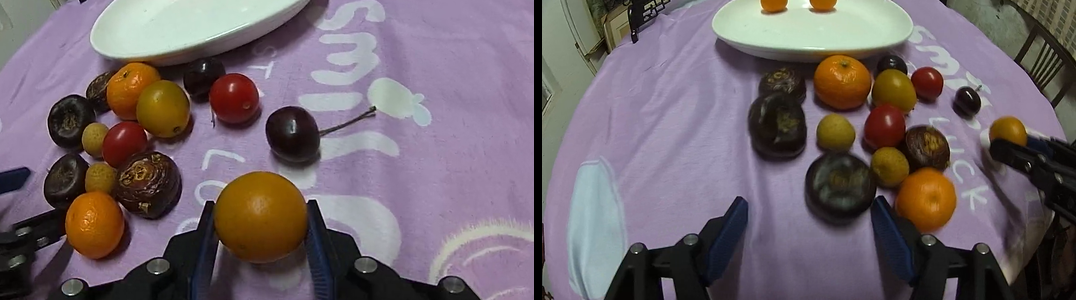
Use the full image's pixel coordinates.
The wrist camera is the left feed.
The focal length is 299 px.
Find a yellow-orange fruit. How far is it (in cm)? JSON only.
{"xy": [261, 216], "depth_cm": 9.7}
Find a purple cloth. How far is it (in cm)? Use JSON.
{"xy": [462, 108], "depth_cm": 15.4}
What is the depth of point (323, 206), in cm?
14.1
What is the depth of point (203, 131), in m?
0.191
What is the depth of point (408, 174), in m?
0.138
